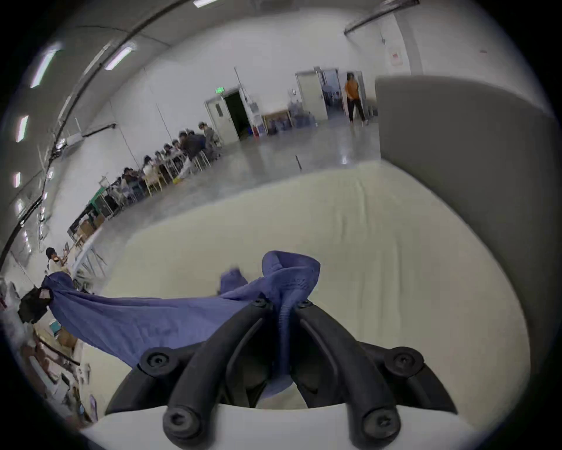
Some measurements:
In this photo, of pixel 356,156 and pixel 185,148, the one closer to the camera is pixel 356,156.
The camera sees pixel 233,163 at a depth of 3.7 m.
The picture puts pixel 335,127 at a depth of 4.2 m.
